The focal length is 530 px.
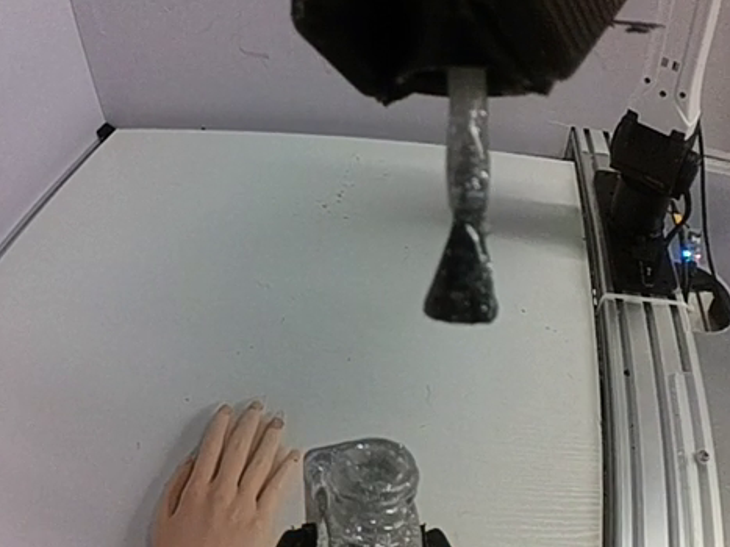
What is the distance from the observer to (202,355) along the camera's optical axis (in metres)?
0.47

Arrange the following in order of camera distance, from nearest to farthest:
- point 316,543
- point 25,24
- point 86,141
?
point 316,543 → point 25,24 → point 86,141

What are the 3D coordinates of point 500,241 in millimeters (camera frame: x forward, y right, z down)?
(557, 145, -34)

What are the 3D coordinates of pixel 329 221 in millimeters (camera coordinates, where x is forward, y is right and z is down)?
(593, -40, -58)

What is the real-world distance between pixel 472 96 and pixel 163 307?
51.2 cm

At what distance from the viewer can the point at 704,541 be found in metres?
0.30

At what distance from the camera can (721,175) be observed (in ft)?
2.06

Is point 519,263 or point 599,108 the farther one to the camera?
point 599,108

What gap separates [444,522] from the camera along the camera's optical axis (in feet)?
1.15

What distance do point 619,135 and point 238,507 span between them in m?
0.46

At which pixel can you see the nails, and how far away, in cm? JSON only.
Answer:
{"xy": [255, 407], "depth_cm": 41.3}

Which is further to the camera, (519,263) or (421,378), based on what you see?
(519,263)

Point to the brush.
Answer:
(461,275)

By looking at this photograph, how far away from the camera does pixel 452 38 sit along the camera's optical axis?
0.04 m

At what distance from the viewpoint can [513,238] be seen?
1.832 feet

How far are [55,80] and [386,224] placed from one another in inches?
22.14

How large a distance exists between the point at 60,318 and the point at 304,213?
298mm

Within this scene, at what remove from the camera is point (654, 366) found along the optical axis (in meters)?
0.42

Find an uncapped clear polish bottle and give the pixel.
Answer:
[360,539]

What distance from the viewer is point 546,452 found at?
384 millimetres
